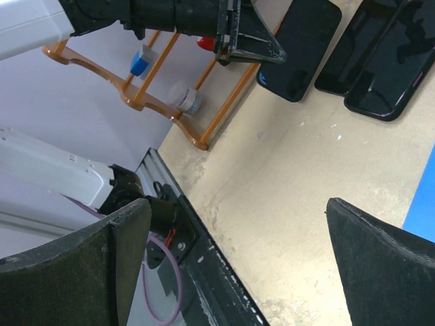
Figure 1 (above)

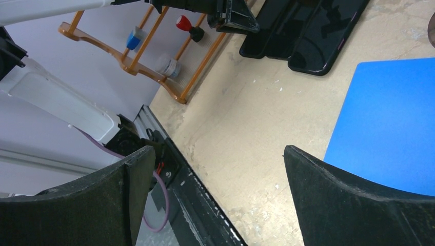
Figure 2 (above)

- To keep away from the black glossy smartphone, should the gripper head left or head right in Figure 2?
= left
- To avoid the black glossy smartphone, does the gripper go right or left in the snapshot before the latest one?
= left
